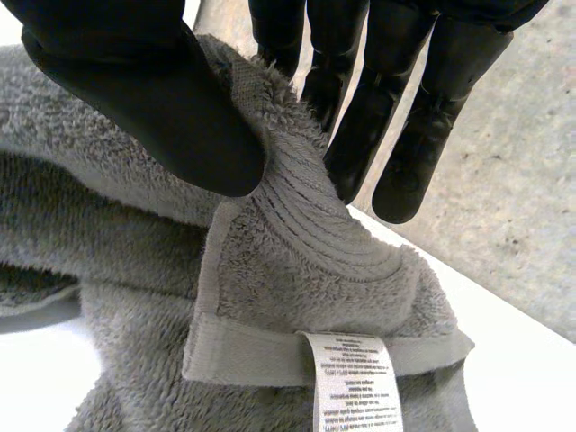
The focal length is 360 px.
[request] distance from the point at (x=562, y=14) to the point at (x=516, y=80), in mm? Just the number.
[reply] 83
[request] Where along the depth axis is the point at (x=516, y=80), counting from the camera, in mm? Just the number.
[reply] 465
[request] Depth reading at the point at (x=547, y=333), in mm? Just the number.
[reply] 443
[request] Give the depth of the point at (x=562, y=14) relative to the camera. Answer in mm. Just the number.
[reply] 432
[request] Say the depth of the point at (x=571, y=221). Answer in mm. Just the number.
[reply] 441
